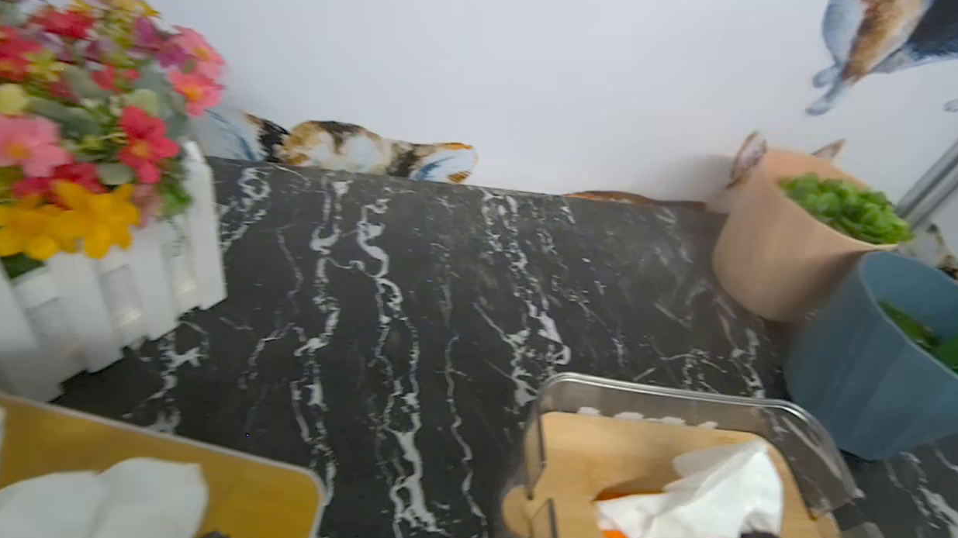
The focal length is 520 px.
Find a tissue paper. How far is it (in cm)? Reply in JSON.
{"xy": [721, 501], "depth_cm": 26.4}
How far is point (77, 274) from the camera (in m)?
0.280
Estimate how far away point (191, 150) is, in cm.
29.6
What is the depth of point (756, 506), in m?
0.267
